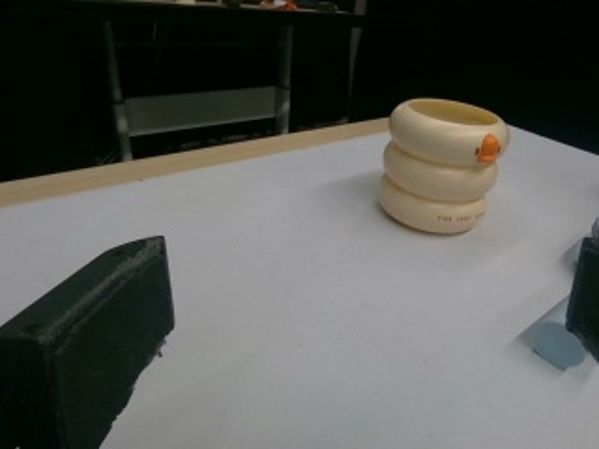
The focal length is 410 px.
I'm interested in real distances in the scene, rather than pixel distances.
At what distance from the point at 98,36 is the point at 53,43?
0.292m

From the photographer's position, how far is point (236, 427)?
0.194 m

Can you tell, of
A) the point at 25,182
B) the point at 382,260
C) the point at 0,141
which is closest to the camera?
the point at 382,260

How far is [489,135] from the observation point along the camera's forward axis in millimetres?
303

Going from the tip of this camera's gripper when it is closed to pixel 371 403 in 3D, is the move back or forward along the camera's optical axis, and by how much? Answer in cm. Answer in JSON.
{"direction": "forward", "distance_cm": 9.6}

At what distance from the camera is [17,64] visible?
47.17 inches

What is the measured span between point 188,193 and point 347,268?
173 mm

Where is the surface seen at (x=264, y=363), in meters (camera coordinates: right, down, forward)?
(-0.019, 0.077, 0.226)

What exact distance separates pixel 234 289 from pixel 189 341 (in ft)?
0.167

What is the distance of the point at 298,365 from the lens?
22.6 cm

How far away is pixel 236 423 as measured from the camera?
0.195 m

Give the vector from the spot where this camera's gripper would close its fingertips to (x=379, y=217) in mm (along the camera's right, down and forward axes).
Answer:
(55, -12, 262)

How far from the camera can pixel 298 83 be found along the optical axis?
2.223 metres

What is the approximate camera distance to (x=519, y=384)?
0.728ft

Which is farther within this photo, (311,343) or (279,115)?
(279,115)

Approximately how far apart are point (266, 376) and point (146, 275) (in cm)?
15.8

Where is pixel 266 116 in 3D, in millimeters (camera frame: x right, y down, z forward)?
(-159, -537, 2040)

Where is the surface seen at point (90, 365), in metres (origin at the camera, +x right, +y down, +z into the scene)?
(-0.031, 0.021, 0.063)

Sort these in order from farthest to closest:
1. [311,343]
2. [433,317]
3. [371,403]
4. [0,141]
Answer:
[0,141] > [433,317] > [311,343] > [371,403]

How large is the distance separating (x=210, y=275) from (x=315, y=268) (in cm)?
7.5

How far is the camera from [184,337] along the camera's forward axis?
0.782 ft

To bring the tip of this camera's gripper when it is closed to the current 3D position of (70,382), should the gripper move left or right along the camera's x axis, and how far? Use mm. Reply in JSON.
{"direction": "left", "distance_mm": 52}

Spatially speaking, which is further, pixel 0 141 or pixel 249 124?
pixel 249 124

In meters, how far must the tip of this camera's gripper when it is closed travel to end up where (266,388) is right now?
0.134

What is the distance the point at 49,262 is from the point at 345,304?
203 mm

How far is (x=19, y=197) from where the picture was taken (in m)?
0.401

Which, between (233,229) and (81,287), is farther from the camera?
(233,229)
